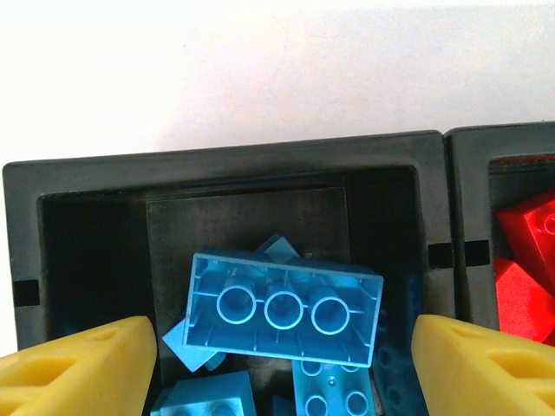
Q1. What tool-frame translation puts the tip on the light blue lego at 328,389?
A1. 18 mm to the right, 50 mm down and 20 mm forward

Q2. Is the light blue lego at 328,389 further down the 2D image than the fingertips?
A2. yes

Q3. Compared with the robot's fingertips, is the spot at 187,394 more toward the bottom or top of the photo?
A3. bottom

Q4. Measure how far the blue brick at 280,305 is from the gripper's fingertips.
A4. ~22 mm

